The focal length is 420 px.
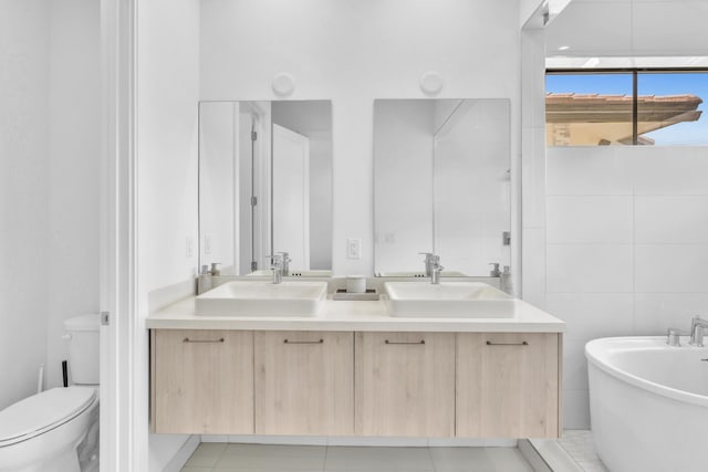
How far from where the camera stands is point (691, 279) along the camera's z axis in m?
2.41

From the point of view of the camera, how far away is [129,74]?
64.3 inches

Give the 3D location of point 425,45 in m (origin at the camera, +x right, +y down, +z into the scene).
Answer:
(0.39, -1.05, 2.32)

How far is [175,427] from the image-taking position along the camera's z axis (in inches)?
68.6

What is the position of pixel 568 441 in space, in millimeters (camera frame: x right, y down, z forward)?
(1157, 1112, 2279)

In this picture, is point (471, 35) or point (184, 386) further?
point (471, 35)

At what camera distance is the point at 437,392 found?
170 centimetres

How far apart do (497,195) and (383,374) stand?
1.19 m

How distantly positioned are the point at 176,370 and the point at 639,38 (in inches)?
117

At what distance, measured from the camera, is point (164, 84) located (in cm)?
191

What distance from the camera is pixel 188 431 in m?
1.74

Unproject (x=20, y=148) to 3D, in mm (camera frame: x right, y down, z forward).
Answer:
(-1625, -426, 2055)

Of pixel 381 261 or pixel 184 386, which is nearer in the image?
pixel 184 386

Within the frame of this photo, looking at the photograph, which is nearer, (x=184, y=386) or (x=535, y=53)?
(x=184, y=386)

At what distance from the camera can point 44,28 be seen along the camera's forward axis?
2178 millimetres

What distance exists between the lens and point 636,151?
239 centimetres

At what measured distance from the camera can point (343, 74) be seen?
2338mm

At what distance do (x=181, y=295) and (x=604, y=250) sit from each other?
2319 millimetres

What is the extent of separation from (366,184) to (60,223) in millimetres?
1638

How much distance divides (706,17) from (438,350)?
8.04ft

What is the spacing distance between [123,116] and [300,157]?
93cm
